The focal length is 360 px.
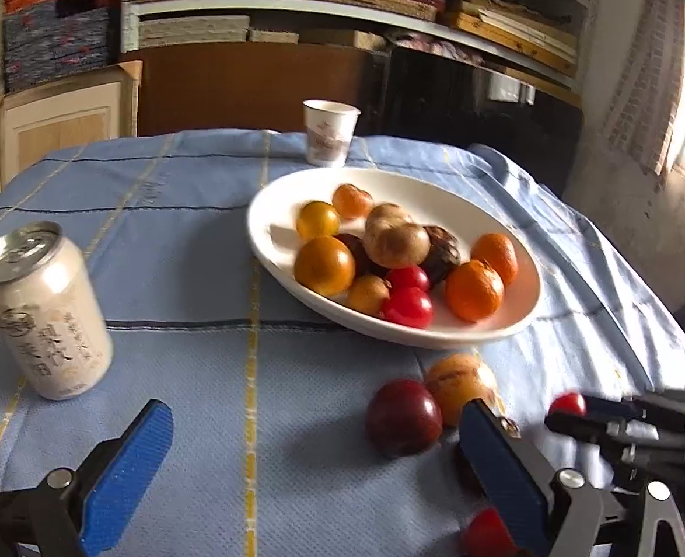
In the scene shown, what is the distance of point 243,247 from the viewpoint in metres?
0.30

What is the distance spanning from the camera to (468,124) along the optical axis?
47.98 inches

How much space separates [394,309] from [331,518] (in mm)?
125

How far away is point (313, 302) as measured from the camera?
0.21m

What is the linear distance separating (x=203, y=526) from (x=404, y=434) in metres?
0.10

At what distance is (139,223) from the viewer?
30.8 cm

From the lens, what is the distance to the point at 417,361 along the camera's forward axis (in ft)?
0.76

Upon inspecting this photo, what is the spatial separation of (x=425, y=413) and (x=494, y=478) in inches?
3.16

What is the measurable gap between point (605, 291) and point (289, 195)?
0.38 m

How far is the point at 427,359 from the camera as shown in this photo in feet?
0.76

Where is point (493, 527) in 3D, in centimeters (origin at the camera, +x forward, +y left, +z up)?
(12.6, -7.3, -11.2)

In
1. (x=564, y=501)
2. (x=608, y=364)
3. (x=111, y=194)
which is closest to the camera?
(x=564, y=501)

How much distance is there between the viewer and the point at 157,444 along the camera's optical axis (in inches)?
3.51

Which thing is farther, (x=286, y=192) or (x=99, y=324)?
(x=286, y=192)

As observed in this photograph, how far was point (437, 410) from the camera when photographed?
16.6cm

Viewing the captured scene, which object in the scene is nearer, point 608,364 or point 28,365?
point 28,365

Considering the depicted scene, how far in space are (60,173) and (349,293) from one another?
0.46m

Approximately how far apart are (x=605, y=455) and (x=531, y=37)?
160.6 centimetres

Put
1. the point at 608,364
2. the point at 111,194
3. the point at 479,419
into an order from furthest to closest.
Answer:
the point at 111,194, the point at 608,364, the point at 479,419

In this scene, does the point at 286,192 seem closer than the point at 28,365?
No

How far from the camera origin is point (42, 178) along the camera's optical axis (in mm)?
360

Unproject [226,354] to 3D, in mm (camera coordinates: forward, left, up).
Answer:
(209, 71, -46)

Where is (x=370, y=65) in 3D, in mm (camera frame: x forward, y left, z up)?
(1127, -112, 765)
